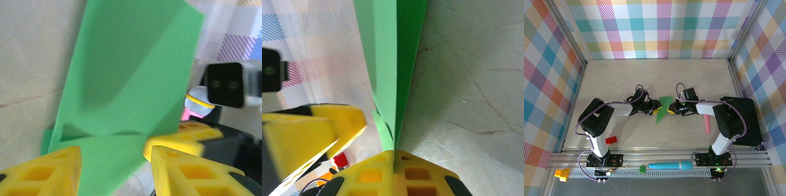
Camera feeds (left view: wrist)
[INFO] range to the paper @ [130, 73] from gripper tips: 52 millimetres
